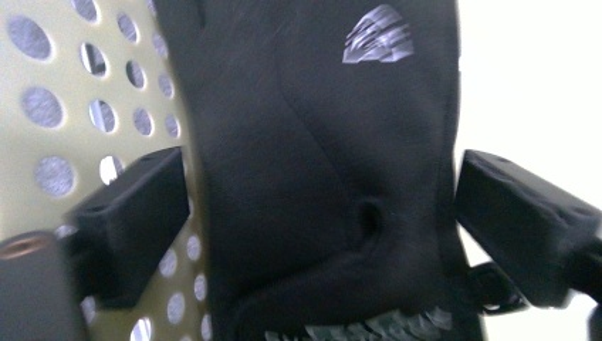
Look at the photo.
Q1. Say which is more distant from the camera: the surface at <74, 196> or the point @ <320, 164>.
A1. The point @ <320, 164> lies farther out.

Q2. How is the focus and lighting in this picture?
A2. Rather blurry, with an overexposed right side

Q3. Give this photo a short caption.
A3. Dark fabric item beside a perforated cream surface

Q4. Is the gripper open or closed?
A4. Open, with its fingers apart

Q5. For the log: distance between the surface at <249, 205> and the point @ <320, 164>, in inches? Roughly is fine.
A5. Just about 1in.

